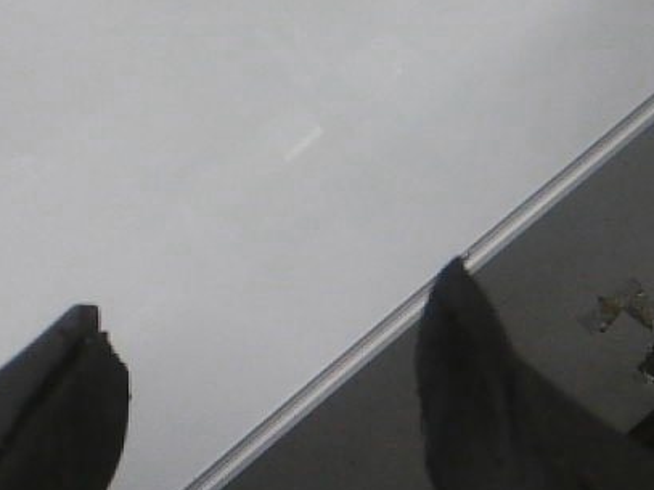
Q: In this image, is the surface at (492, 137) over 7.1 inches away from the camera? Answer yes or no.
A: Yes.
Q: From where this photo was taken, how far away is the surface at (143, 408)?
A: 15.3 inches.
Q: Find the real distance, not the image one, between the surface at (492, 137) and the surface at (177, 302).
A: 7.3 inches.
Q: camera to the surface at (288, 92) distance pls
A: 13.6 inches.
Q: does the surface at (330, 55) exceed 7 inches in distance from the camera
Answer yes or no.
A: Yes.
Q: Which lies at a shorter distance from the camera: the surface at (425, 376) or the surface at (177, 302)?
A: The surface at (425, 376).
